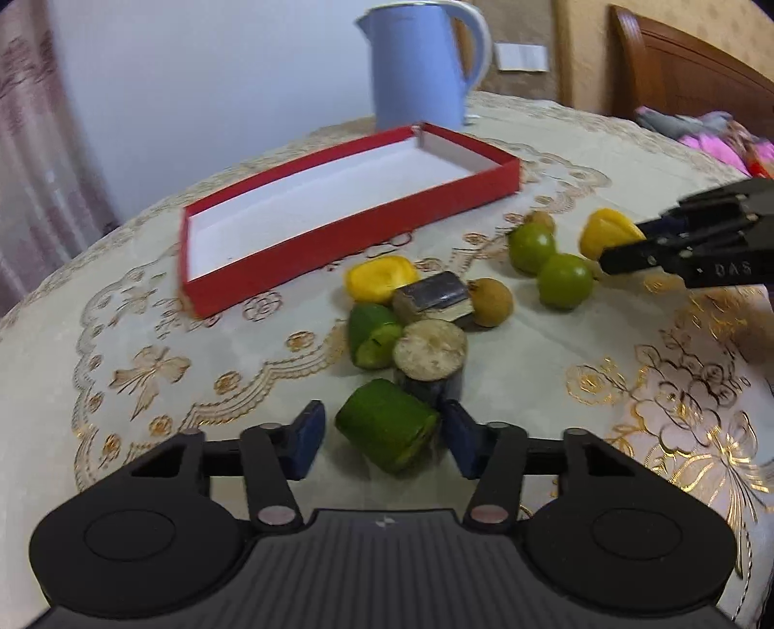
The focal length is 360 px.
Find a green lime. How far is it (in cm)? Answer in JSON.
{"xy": [565, 280], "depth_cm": 19.4}
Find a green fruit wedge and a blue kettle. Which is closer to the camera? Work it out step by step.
Green fruit wedge: pixel (375, 330), depth ≈ 18.1 cm
Blue kettle: pixel (417, 82), depth ≈ 46.2 cm
Comparison: 18.1 < 46.2
Closer: green fruit wedge
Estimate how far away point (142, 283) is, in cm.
31.4
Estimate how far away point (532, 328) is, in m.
0.20
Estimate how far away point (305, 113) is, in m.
0.99
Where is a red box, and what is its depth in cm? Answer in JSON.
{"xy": [332, 173], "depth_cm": 40.4}
